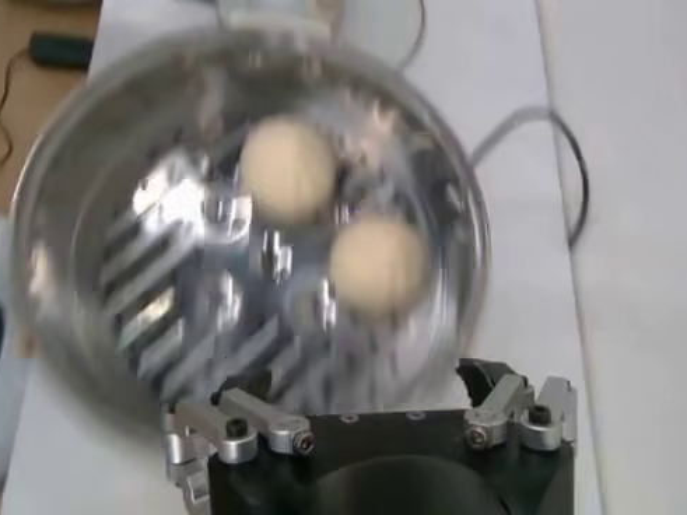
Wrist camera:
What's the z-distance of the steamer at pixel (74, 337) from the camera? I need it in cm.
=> Around 29.8 centimeters
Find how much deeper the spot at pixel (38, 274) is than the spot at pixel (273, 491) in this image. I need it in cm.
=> Around 15.1 centimeters
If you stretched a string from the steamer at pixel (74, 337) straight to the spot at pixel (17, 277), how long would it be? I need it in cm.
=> Around 5.8 centimeters
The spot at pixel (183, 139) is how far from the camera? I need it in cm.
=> Around 37.1 centimeters
